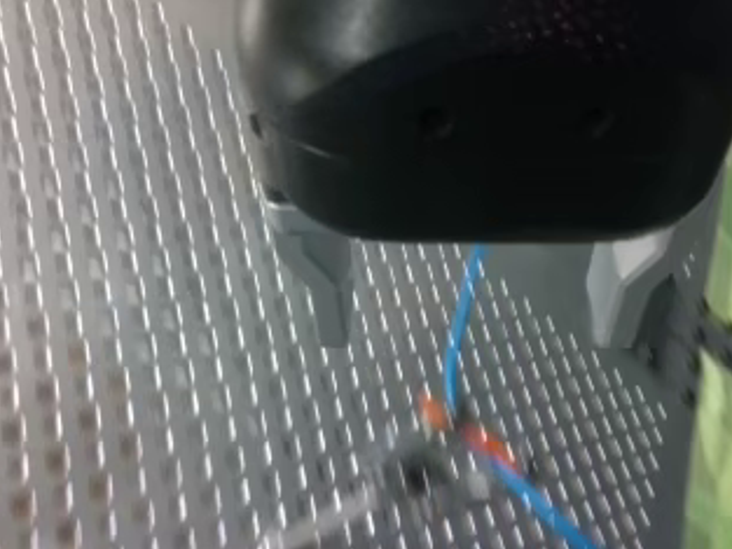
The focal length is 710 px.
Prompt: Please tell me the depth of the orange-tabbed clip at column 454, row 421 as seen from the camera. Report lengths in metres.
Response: 0.393 metres, roughly.

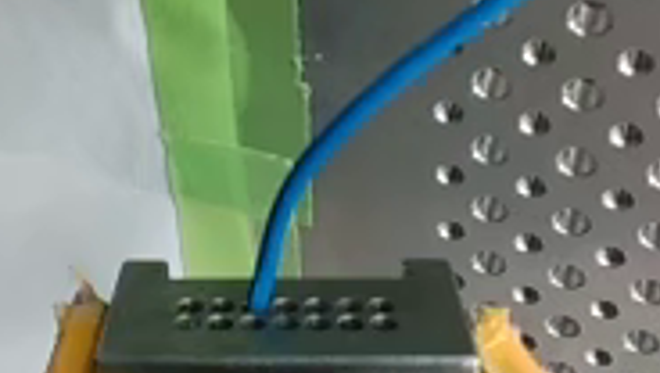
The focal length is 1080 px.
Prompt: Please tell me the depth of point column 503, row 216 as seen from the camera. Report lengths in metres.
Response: 0.280 metres, roughly.

